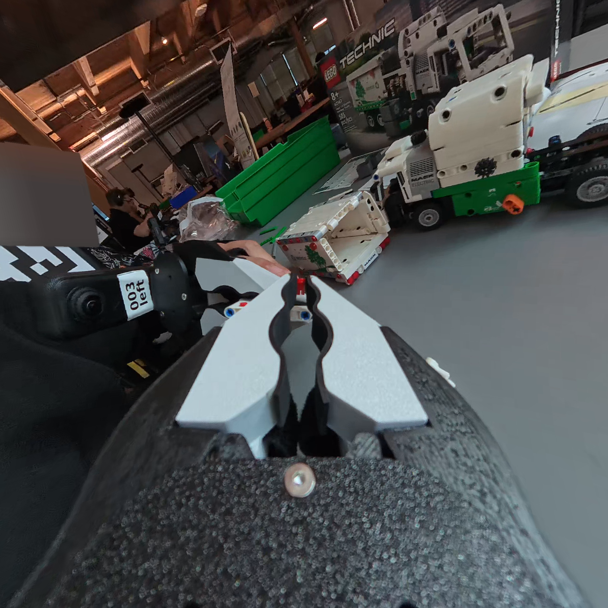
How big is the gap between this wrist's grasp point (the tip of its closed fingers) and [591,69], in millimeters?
430

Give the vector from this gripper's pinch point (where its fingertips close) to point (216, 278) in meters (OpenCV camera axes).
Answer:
(-0.065, -0.004, 0.039)

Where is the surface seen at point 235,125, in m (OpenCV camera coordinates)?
(-0.322, -0.834, 1.194)

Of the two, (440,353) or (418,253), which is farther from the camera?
(418,253)

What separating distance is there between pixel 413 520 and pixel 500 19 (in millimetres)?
525

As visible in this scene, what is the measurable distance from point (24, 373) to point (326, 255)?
0.290 meters

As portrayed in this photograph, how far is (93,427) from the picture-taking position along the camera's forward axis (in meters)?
0.244

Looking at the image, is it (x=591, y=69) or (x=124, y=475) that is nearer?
(x=124, y=475)

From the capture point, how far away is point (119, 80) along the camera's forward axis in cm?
487.5

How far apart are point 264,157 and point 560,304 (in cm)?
77.1

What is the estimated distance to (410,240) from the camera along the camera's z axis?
0.878 ft

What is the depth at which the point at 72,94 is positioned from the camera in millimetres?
4445

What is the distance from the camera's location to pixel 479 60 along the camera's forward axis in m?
0.353

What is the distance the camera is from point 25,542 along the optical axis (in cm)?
15.9

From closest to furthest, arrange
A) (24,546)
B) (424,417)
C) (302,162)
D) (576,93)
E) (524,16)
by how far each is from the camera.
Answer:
(424,417) < (24,546) < (576,93) < (524,16) < (302,162)

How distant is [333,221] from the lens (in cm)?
24.1

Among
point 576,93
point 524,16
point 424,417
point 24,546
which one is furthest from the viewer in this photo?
point 524,16

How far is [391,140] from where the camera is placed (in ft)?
1.700

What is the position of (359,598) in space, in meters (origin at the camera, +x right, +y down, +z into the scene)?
(0.008, 0.043, 0.037)

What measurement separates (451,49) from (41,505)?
26.16 inches

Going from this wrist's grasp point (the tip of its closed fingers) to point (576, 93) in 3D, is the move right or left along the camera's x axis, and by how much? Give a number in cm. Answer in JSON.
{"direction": "right", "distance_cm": 29.8}

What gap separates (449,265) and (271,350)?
0.192 metres

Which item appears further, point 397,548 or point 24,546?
point 24,546

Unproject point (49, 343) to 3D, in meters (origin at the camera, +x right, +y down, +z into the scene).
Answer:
(-0.265, 0.041, 0.265)

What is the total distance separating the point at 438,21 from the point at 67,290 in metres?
0.543

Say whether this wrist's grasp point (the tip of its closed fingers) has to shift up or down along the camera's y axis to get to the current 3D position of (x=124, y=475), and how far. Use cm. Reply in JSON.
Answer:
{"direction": "down", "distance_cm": 5.1}

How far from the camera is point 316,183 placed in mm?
615
